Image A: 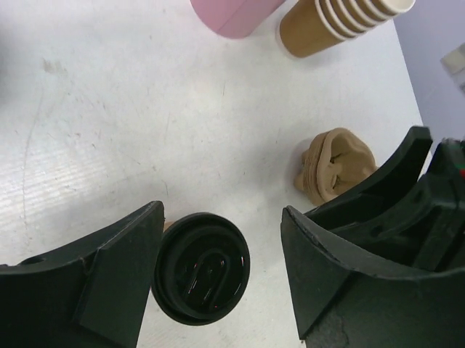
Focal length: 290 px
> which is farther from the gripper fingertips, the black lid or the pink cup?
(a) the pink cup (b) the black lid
(a)
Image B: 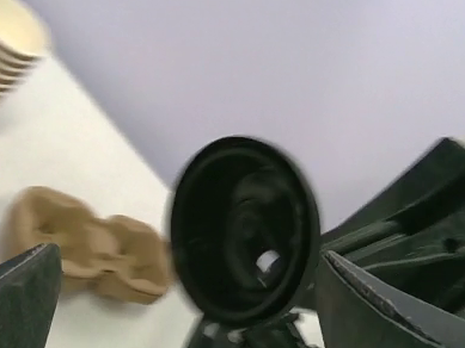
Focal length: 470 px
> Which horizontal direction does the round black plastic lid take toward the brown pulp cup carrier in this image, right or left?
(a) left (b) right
(a)
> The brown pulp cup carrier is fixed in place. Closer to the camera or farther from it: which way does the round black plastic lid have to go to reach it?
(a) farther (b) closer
(a)
